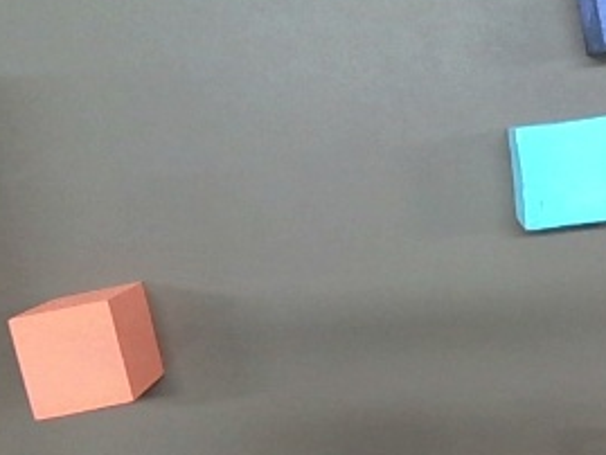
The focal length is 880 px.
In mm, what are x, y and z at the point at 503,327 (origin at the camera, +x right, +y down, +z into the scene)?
(130, 65, 553)

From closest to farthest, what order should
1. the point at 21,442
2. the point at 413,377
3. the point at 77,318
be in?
1. the point at 77,318
2. the point at 413,377
3. the point at 21,442

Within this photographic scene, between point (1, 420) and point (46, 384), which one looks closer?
point (46, 384)

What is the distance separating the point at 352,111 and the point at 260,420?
21.1 centimetres

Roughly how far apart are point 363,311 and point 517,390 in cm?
11.3

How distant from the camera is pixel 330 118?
0.557 metres

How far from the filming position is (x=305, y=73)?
1.826 ft

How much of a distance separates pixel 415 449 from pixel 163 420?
16.7 cm

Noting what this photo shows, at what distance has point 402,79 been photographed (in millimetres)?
547

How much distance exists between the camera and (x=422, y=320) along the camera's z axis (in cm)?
56.1

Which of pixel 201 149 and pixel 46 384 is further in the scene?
pixel 201 149

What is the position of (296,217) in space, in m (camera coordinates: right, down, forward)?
(-0.002, -0.006, 0.567)

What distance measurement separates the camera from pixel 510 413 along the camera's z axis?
1.830 feet

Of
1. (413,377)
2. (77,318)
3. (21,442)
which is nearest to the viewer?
(77,318)

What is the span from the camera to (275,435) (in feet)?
1.919

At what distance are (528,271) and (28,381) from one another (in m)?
0.307

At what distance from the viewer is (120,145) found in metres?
0.581

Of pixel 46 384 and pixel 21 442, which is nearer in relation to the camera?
pixel 46 384

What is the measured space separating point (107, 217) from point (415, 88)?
21.2cm

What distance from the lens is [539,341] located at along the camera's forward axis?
1.805 feet

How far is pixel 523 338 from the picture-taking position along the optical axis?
55.2 cm

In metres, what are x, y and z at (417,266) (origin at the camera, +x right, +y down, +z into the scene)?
(0.074, 0.025, 0.558)

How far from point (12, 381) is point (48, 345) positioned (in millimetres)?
93
